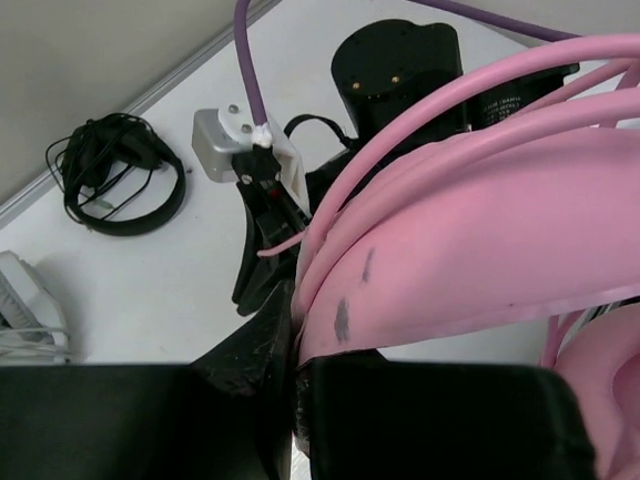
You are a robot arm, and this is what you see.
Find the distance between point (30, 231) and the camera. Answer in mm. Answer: ~625 mm.
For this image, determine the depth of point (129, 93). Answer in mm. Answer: ~722 mm.
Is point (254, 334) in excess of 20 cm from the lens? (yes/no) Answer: No.
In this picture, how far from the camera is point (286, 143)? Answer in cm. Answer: ~25.4 cm.
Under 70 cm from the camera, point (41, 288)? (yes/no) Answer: Yes.
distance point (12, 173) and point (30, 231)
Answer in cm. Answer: ~9.9 cm.
